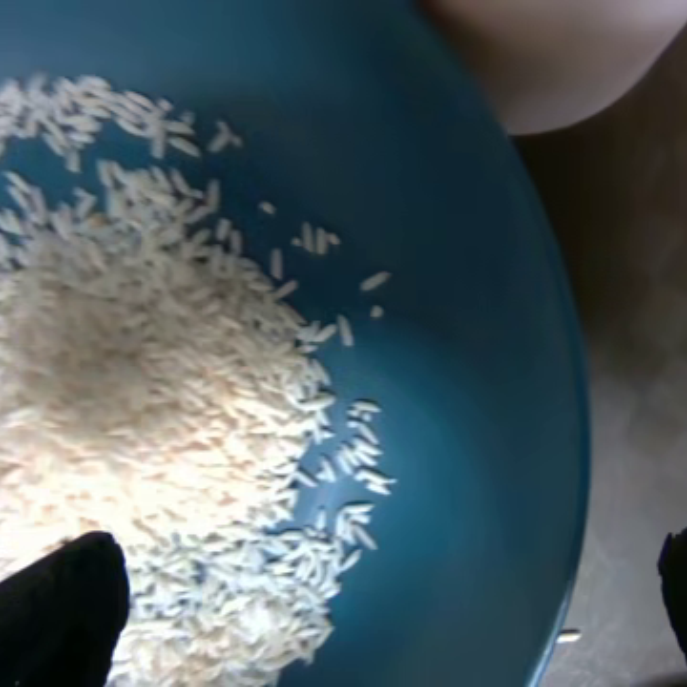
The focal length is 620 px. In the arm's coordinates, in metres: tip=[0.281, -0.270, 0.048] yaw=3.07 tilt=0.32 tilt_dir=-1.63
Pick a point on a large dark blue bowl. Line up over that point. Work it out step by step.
Large dark blue bowl: pixel (378, 155)
Going straight down, the gripper lands at: (387, 465)
Gap right in the image ≈ -0.003 m
Gap up in the image ≈ 0.066 m
Image right, in the arm's axes = (cos(yaw), sin(yaw)) = (cos(3.07), sin(3.07)) = (-0.997, 0.072)
Image up, in the arm's axes = (-sin(yaw), cos(yaw)) = (-0.072, -0.997)
Move = gap right × image right + gap up × image up = -0.003 × (-0.997, 0.072) + 0.066 × (-0.072, -0.997) = (-0.002, -0.066) m
Target = tip + move = (0.281, -0.270) + (-0.002, -0.066) = (0.279, -0.336) m
Length of the move = √((-0.002)² + (-0.066)²) = 0.066 m
Lined up before the move (within 0.02 m)? 0.066 ≥ 0.02, so no
